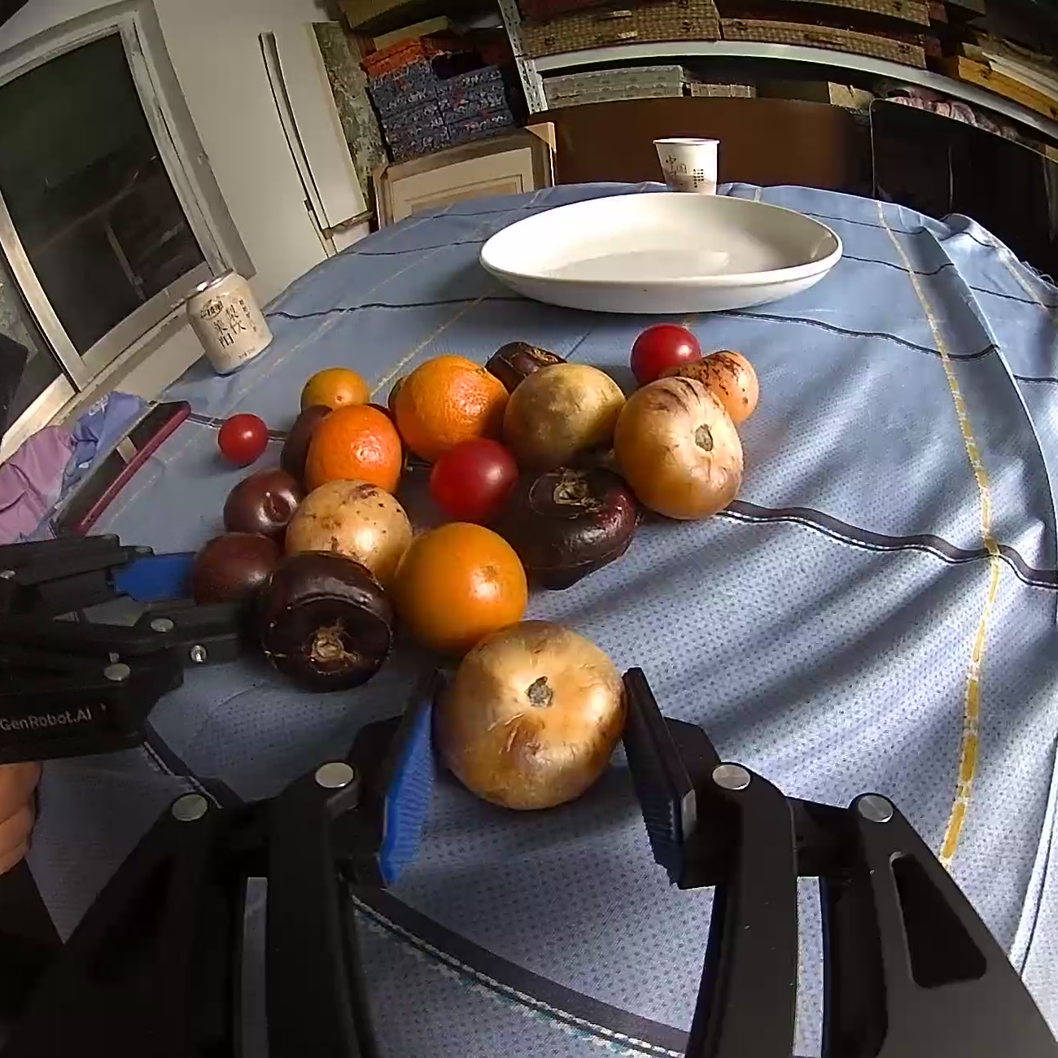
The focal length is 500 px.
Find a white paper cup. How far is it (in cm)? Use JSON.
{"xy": [690, 163], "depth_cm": 39.3}
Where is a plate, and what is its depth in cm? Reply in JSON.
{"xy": [662, 251], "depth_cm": 33.3}
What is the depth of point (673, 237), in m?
0.35
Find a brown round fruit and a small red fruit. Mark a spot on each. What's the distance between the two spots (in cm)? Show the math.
Brown round fruit: at (531, 710), depth ≈ 10.2 cm
Small red fruit: at (242, 439), depth ≈ 24.4 cm
Offset across the image ≈ 19.1 cm
Depth offset = 24.4 - 10.2 = 14.2 cm
Straight-line distance = √(offset across the image² + depth offset²) = √(19.1² + 14.2²) = 23.8 cm
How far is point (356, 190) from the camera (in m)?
1.30
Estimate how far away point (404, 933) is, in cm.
8.6
